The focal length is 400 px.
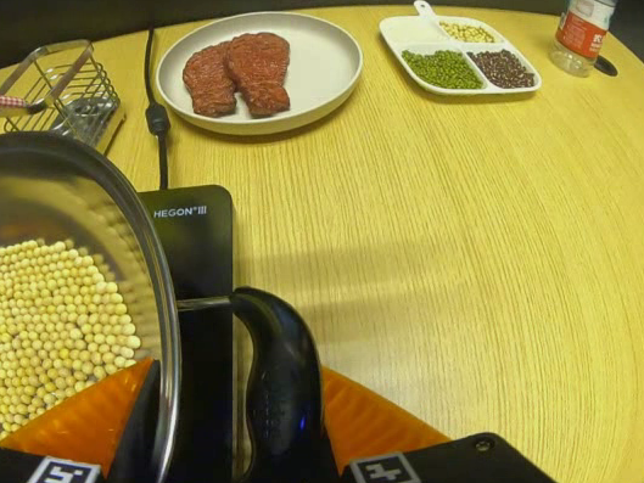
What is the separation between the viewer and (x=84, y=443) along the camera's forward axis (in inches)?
2.93

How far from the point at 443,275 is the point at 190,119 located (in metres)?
0.237

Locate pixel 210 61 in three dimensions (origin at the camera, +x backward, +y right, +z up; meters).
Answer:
(-0.330, -0.101, 0.199)

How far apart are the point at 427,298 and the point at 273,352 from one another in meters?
0.148

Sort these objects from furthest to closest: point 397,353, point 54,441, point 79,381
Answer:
point 397,353, point 79,381, point 54,441

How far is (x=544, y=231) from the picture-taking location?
10.36 inches

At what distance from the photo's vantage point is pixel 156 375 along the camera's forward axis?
115 millimetres

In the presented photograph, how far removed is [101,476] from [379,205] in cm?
24.8

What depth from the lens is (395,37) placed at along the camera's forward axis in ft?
1.197

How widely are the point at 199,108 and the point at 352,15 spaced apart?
10.20 inches

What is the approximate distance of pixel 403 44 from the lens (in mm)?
349

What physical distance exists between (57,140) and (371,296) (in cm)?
20.2

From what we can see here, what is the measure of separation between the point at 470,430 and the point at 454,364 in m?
0.050

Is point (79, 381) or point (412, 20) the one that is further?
point (412, 20)

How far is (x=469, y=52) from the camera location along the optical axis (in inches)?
13.91

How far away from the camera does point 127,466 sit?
0.236ft

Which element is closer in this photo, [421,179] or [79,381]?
[79,381]

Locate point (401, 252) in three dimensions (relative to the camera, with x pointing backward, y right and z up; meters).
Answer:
(-0.259, 0.054, -0.009)

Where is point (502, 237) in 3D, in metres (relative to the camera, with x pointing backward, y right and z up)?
(-0.263, 0.133, 0.000)

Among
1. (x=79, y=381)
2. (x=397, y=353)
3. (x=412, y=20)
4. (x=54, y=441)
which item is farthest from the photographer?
(x=412, y=20)

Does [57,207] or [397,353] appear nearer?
[57,207]

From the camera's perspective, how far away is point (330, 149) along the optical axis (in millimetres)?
302

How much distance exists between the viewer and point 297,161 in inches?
11.68
